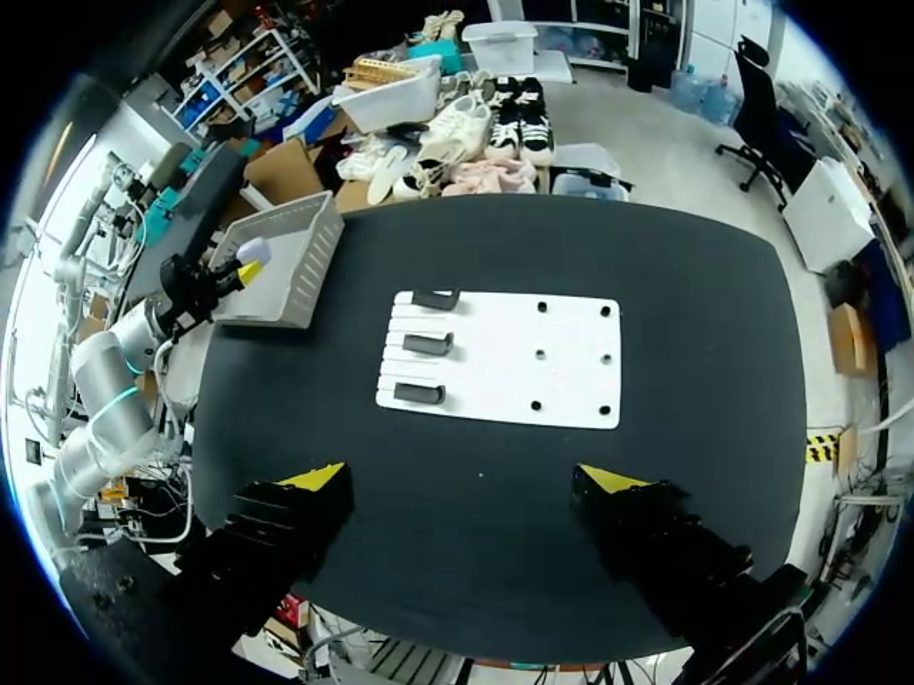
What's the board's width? 160 mm
